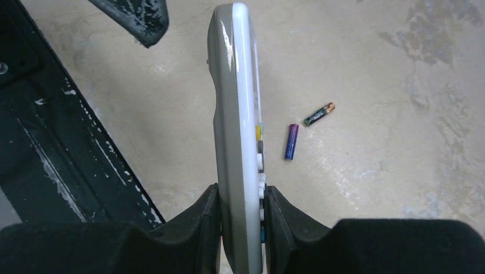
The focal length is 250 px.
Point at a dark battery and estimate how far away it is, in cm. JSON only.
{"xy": [318, 114], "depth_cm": 30.4}
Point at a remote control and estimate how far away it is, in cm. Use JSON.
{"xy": [237, 108], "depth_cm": 10.8}
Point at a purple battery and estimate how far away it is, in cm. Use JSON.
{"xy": [291, 141], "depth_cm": 29.6}
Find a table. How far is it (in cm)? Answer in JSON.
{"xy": [389, 57], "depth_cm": 33.7}
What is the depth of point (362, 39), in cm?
33.4
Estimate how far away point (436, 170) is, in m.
0.327
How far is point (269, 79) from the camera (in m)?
0.309
